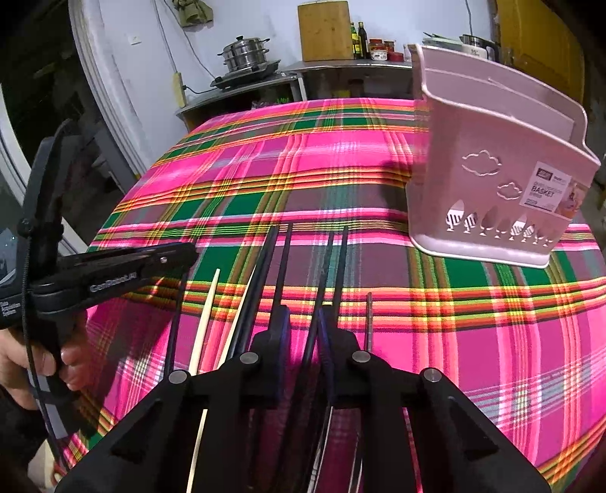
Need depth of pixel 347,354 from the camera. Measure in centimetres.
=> Somewhere near 8.4 cm.
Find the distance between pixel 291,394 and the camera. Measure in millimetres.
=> I'd estimate 118 mm.
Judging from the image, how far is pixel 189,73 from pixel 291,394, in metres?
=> About 1.717 m, straight-line.
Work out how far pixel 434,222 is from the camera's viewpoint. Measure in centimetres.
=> Depth: 14.2 cm.
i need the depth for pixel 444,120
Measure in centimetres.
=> Approximately 8.7 cm.
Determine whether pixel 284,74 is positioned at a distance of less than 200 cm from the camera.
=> Yes.
